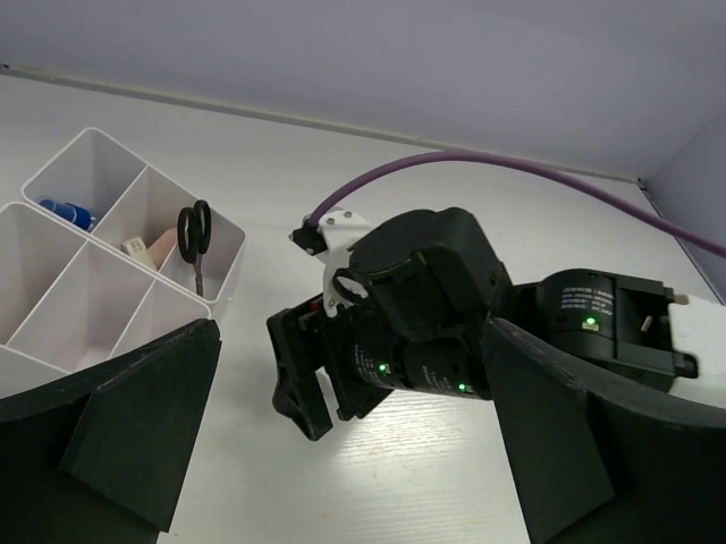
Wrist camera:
(1) Distance of the spot at pixel (635,489) from the lens? (in cm)
Solution: 6.6 centimetres
(2) How far into the scene is the spot at pixel (470,137), counting from the camera? (in cm)
Solution: 80.5 centimetres
(3) Estimate the true distance between the spot at pixel (693,147) and the spot at pixel (423,151). (in cm)
Solution: 57.4 centimetres
(4) Along the viewing direction, how far away is the spot at pixel (693,147)? (in cm)
Solution: 87.4 centimetres
(5) What's the range from the camera to the spot at pixel (441,60)? (in cm)
Solution: 67.3 centimetres
(6) Check: the spot at pixel (423,151) nearer than 100 centimetres to camera? True or false?
Solution: true
(7) Give an estimate of the distance between the spot at pixel (567,418) and the spot at pixel (441,60). (in cm)
Solution: 69.1 centimetres
(8) Which would the camera see as farther away: the spot at pixel (170,434) or the spot at pixel (567,418)?
Solution: the spot at pixel (170,434)
